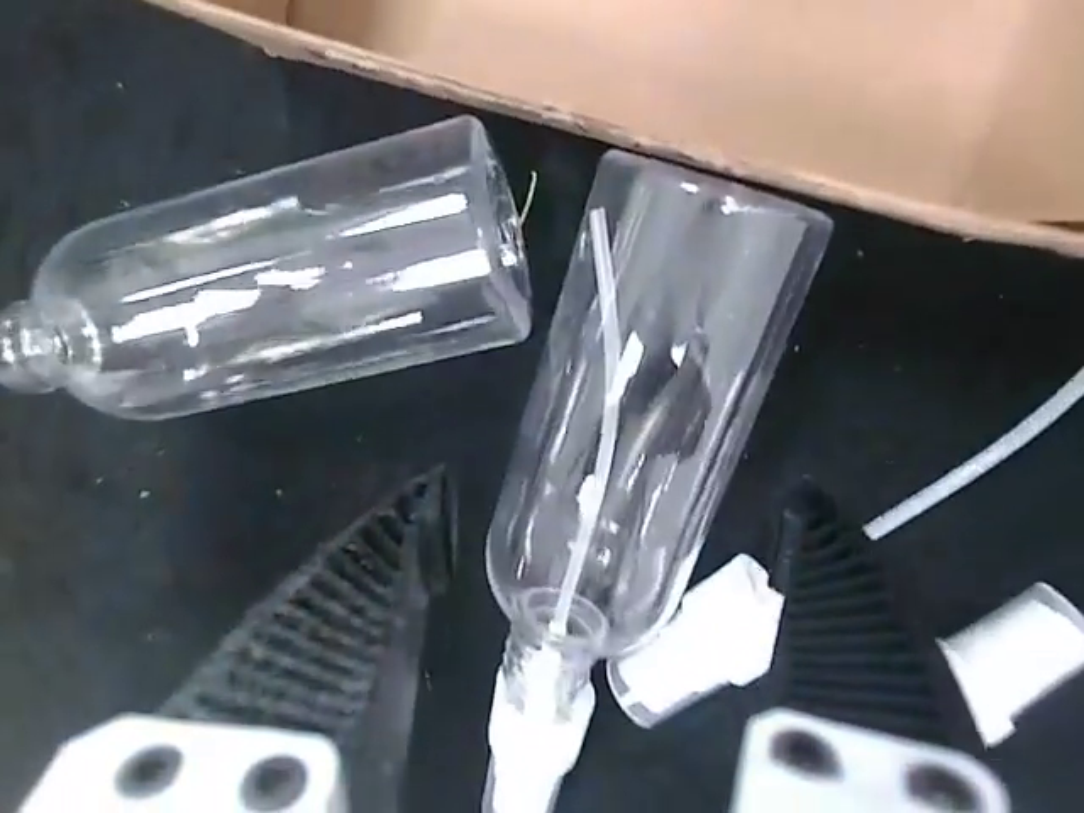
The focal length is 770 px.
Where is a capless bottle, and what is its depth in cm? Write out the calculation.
Position in the image: (290, 288)
Edge pixels: (232, 181), (281, 394)
Span in the image = √((281 − 232)² + (394 − 181)²) = 219 px
Real span ≈ 4.1 cm
Depth = focal length × real span / span in the image = 770 × 4.1 / 219 = 14.4 cm
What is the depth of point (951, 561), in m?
0.169
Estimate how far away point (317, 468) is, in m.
0.186
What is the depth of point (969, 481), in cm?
16.4
